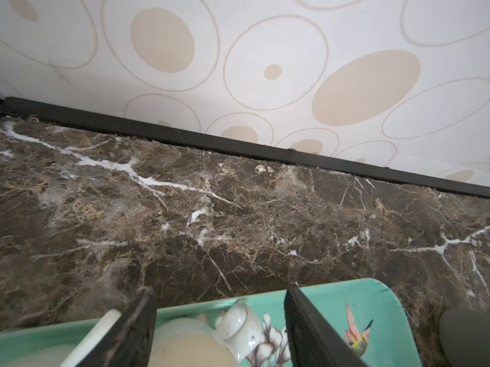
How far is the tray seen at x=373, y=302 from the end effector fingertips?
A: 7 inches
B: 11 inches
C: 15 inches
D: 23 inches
B
